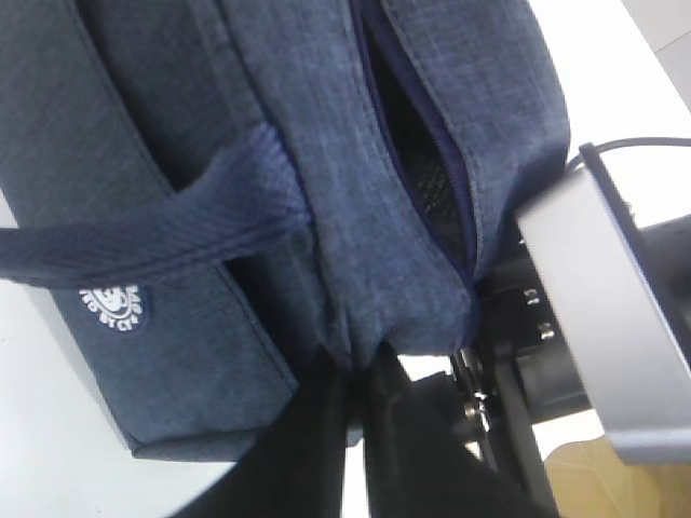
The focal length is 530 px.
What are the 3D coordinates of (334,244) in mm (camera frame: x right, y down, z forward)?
(-2, 1, 105)

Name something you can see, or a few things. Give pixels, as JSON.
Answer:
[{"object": "white logo", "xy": [111, 305]}, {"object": "slit", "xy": [416, 141]}]

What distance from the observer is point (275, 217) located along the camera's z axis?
0.101m

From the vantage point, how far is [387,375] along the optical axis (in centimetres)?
9.9

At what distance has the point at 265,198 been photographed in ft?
0.329

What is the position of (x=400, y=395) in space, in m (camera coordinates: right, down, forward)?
(0.009, 0.027, 0.092)

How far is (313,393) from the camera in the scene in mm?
92

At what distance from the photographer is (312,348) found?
11.7cm

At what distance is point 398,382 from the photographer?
0.096 meters

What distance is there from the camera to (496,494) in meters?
0.065

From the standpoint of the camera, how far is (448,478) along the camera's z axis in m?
0.069

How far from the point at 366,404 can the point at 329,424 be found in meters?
0.013
